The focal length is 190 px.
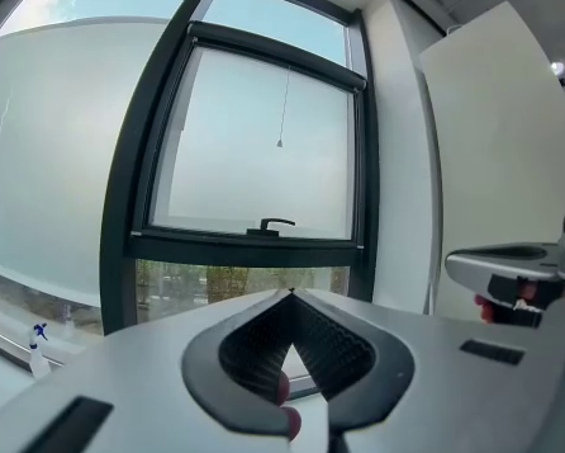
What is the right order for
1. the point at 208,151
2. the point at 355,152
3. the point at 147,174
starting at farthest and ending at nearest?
the point at 355,152
the point at 208,151
the point at 147,174

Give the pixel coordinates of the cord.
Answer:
[280, 145]

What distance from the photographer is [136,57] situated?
0.466 meters

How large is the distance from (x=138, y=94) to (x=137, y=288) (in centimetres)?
64.7

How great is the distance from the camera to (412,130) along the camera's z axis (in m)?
0.575

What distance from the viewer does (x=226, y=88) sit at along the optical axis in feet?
2.057

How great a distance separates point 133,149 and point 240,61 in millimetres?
579

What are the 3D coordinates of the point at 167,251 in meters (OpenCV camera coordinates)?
(-0.352, 0.084, 0.546)

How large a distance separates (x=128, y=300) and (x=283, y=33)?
131.9 cm

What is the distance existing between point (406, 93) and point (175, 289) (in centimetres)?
117.2

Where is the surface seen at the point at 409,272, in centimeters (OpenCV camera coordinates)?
(44.7, 17.2, 60.1)

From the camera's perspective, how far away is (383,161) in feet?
2.410

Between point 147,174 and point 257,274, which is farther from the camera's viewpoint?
point 257,274

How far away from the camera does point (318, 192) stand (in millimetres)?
778

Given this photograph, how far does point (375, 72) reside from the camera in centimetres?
72.5

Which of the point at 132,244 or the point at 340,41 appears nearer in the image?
the point at 132,244

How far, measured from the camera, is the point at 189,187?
2.000 ft

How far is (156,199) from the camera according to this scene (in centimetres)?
56.9
